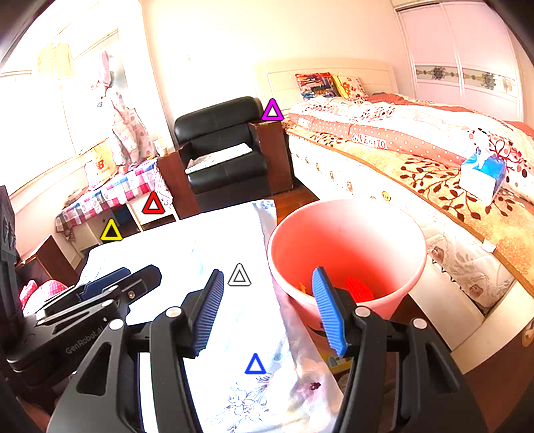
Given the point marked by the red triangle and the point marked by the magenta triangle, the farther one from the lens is the point marked by the magenta triangle.
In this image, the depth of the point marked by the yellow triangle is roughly 176.1 cm.
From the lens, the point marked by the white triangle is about 30.9 cm away.
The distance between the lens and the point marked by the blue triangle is 18.0 cm.
